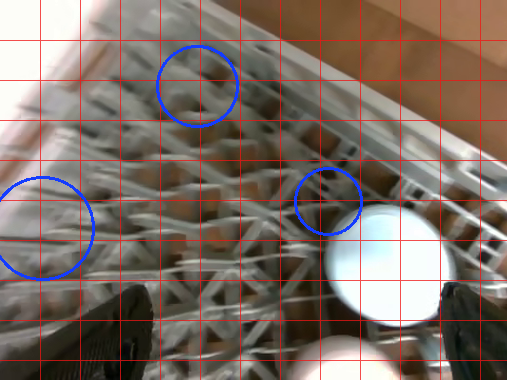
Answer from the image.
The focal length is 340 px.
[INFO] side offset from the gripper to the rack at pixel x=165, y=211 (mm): 122 left
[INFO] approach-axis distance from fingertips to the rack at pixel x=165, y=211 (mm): 224
